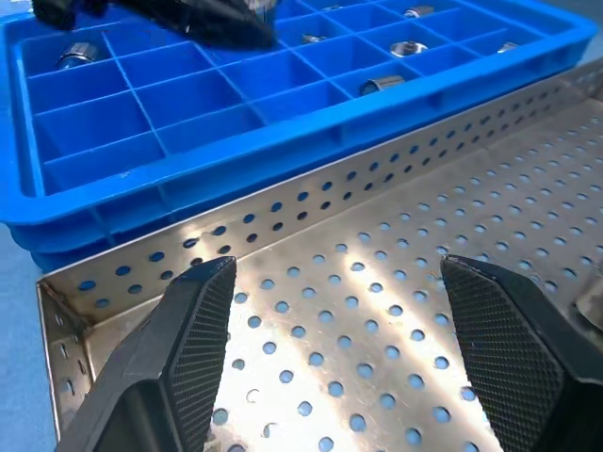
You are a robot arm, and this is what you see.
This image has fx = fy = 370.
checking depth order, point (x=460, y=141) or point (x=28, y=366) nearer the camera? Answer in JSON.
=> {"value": "point (x=28, y=366)"}
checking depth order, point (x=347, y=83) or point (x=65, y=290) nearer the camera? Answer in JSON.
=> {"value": "point (x=65, y=290)"}
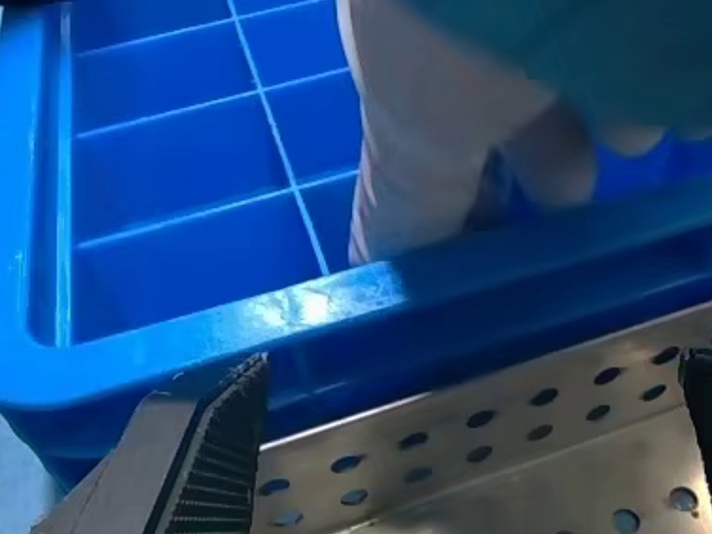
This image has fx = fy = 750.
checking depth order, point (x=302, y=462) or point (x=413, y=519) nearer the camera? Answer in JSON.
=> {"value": "point (x=302, y=462)"}
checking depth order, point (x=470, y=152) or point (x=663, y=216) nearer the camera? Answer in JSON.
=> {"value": "point (x=470, y=152)"}
